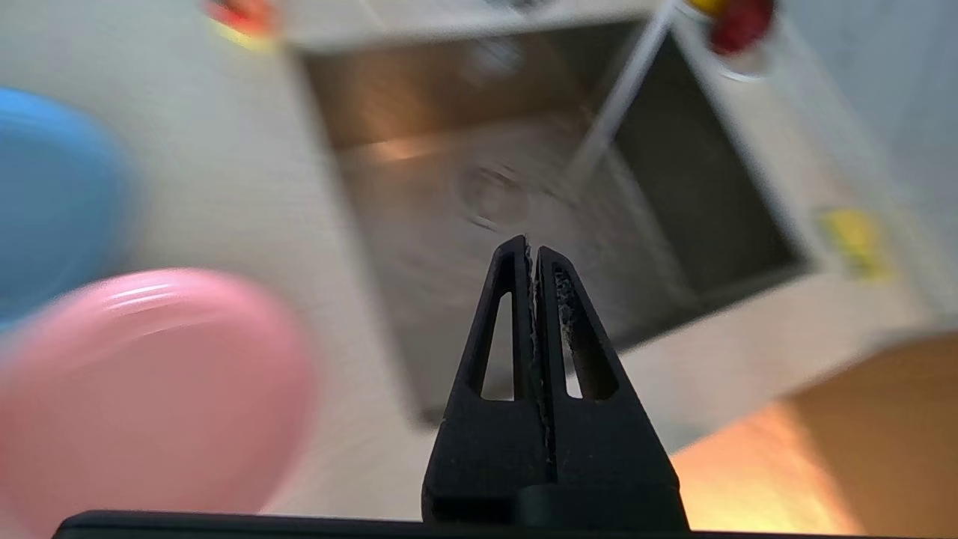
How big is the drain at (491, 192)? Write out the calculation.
Real size ≈ 10.3 cm
Edges: (480, 166), (506, 226)
Size in the image = √((506 - 480)² + (226 - 166)²) = 65 px
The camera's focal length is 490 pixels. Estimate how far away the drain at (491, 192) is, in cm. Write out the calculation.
Depth = focal length × real size / size in the image = 490 × 10.3 / 65 = 77.6 cm
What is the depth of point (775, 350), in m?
0.501
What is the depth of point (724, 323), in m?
0.494
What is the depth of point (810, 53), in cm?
62.2
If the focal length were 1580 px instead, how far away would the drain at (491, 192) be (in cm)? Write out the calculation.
Depth = focal length × real size / size in the image = 1580 × 10.3 / 65 = 250.4 cm
